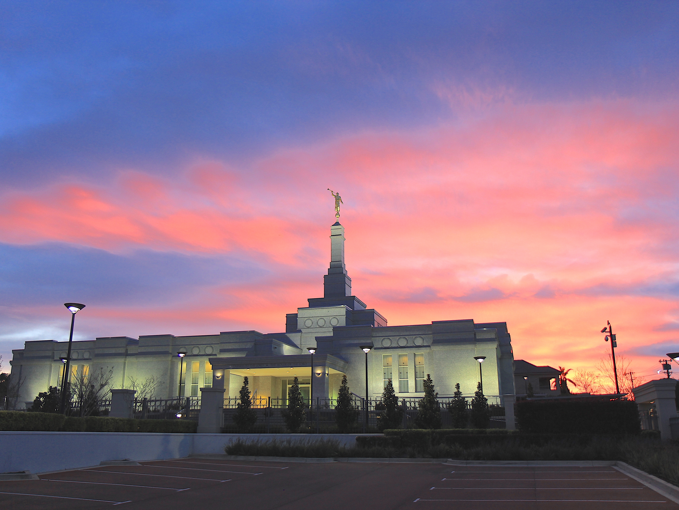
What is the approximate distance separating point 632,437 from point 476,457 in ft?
19.7

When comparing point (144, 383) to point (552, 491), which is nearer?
point (552, 491)

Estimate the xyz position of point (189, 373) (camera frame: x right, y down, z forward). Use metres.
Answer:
(-13.15, 10.41, 50.30)

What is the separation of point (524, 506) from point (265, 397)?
37615 millimetres

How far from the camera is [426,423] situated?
28.1 m

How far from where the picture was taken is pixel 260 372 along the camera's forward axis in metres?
44.4

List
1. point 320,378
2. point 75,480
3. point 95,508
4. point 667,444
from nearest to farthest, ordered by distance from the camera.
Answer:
point 95,508, point 75,480, point 667,444, point 320,378

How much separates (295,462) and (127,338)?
120 ft

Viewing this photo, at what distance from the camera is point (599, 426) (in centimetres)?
2243

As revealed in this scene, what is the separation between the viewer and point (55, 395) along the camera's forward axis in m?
35.0

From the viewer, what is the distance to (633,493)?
11.7 metres

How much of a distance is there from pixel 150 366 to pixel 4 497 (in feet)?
136

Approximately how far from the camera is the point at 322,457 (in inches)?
850

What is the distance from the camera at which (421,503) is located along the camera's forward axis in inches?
438

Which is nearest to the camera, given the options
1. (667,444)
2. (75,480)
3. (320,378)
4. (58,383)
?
(75,480)

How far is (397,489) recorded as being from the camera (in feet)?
44.0

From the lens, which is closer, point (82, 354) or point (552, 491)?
point (552, 491)

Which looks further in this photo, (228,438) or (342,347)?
(342,347)

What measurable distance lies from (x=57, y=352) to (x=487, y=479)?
49.2 metres

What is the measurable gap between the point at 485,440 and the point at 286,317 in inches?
1518

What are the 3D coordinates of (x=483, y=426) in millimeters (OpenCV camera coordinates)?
(7416, 8804, 29552)

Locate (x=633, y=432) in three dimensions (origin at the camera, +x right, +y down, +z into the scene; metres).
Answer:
(11.38, 6.91, 22.37)

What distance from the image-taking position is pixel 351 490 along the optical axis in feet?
44.3
